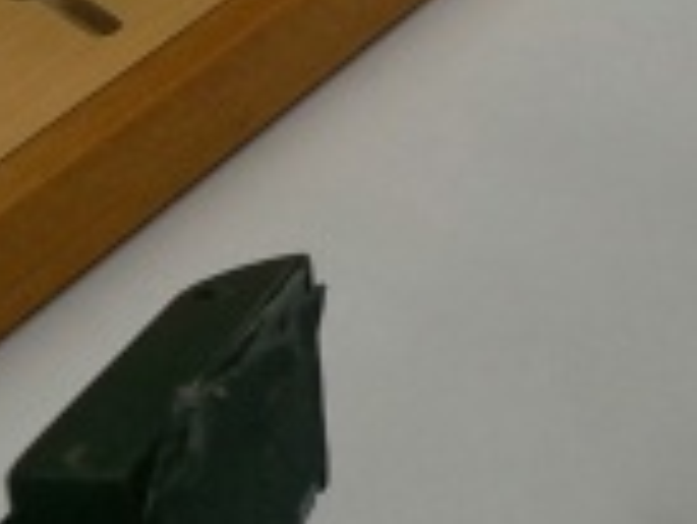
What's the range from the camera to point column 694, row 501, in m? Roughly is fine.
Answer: 0.14
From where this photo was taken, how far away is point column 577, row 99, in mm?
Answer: 194
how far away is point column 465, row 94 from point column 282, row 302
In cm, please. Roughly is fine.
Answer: 11
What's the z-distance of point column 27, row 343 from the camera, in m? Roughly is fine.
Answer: 0.19
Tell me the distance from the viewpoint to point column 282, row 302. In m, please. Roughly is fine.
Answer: 0.09
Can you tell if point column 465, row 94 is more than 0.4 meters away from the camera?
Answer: No.
